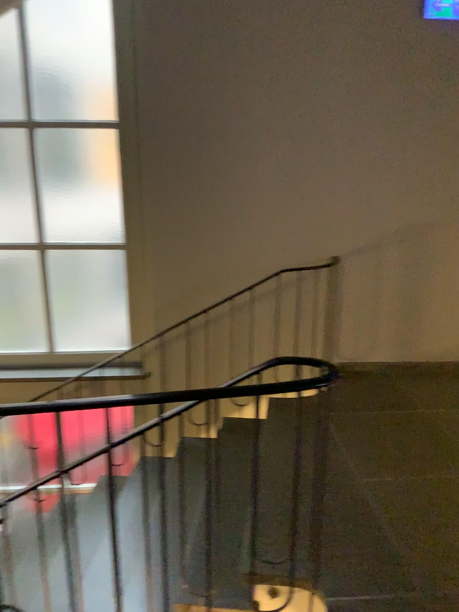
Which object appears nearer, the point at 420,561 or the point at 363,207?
the point at 420,561

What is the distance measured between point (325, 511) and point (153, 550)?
2.82 ft

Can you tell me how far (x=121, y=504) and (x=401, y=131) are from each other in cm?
311

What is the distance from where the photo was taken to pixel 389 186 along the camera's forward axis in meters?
3.65

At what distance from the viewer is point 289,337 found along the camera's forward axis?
3.87 meters

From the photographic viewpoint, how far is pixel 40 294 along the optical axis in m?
3.94

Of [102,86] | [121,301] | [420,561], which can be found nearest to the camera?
[420,561]

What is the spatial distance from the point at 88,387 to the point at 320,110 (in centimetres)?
268

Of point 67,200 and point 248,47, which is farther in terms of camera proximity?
point 67,200

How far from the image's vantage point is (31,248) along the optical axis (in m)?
3.83

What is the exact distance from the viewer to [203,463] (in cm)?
320

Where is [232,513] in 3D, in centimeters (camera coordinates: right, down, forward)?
(2, 107, 253)

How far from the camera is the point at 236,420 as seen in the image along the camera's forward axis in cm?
345

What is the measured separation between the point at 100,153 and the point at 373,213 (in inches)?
80.3

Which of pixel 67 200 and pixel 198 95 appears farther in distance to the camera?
pixel 67 200

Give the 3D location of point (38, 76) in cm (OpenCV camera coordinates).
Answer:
(-134, -156, 356)

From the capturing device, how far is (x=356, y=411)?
3307mm

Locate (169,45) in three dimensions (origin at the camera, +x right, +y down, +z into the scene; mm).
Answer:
(-388, -1673, 3342)

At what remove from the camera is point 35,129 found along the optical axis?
11.9 ft

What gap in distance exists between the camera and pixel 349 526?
7.32 feet

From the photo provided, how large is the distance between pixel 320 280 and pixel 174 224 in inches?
45.6

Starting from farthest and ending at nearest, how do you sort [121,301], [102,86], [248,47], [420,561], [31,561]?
1. [121,301]
2. [102,86]
3. [248,47]
4. [31,561]
5. [420,561]

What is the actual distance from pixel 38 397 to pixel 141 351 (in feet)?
3.14
